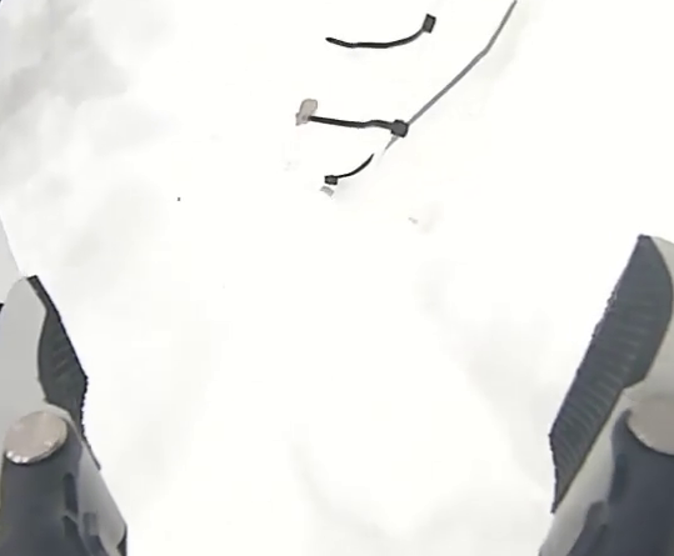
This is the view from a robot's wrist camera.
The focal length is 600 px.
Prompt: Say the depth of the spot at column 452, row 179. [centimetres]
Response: 21.6 centimetres.

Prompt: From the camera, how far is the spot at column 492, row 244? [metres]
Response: 0.204 metres.

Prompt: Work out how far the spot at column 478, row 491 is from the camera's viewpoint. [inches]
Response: 8.0 inches.

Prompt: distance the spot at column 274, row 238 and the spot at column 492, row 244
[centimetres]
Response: 10.7 centimetres.

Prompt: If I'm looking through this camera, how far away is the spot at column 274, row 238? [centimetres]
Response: 27.3 centimetres.

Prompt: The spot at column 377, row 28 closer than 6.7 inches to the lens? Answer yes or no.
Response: No.

